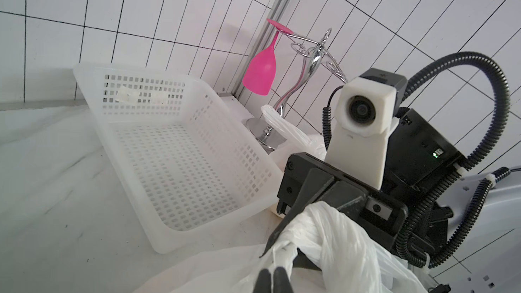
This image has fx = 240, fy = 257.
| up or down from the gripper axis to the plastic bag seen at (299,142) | down |
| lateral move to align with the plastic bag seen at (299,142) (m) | right 0.073 |
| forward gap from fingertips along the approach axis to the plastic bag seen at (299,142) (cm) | 36.1 |
